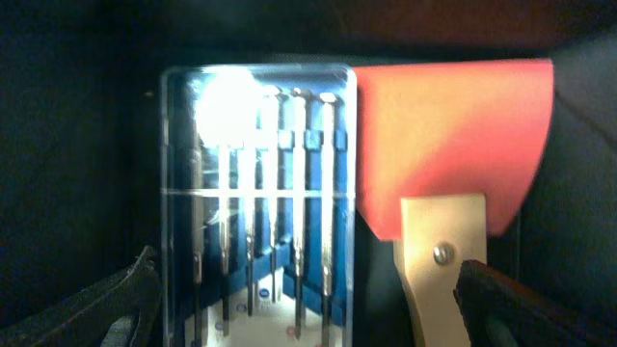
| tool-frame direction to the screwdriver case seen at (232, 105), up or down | up |
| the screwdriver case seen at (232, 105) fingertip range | 8 cm |
